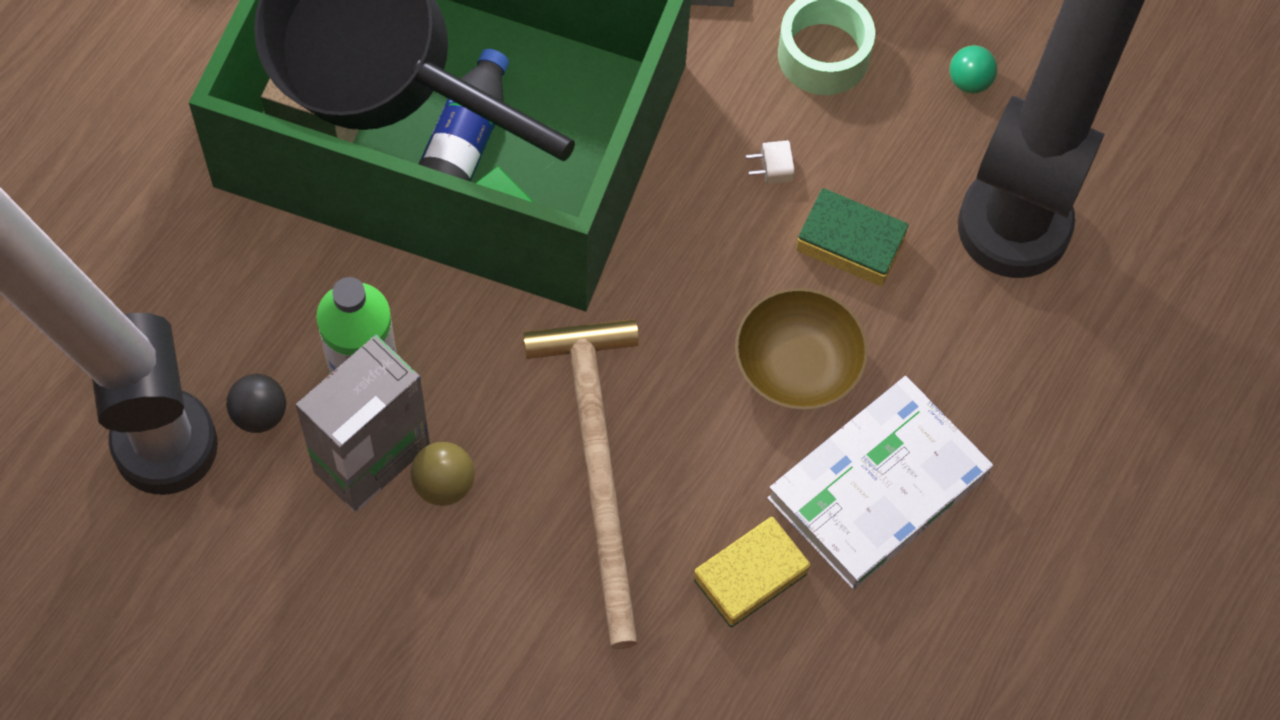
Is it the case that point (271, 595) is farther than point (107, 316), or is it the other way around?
point (271, 595)

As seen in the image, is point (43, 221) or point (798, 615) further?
point (43, 221)

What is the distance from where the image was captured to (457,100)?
7.318 feet

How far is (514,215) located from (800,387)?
33.5cm

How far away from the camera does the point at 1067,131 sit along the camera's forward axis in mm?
2216

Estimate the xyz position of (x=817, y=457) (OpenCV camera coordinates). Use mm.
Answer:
(169, 93, 2285)

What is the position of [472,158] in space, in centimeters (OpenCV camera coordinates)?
(-16.7, -20.0, 238.9)

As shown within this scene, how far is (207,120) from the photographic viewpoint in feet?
7.492

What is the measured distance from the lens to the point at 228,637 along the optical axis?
2.229 meters

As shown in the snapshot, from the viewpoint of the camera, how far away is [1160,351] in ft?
7.783

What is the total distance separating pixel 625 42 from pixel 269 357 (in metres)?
0.488

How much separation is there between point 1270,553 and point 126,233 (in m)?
1.160

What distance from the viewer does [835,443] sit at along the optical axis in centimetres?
229.1

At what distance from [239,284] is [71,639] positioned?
15.30 inches

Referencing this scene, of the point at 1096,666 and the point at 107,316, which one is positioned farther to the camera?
the point at 1096,666

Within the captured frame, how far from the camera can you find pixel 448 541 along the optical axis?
7.458 feet

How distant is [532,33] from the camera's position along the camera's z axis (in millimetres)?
2497

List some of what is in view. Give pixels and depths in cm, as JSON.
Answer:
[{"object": "bowl", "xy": [801, 348], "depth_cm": 235.9}, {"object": "plug", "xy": [775, 162], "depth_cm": 241.7}]
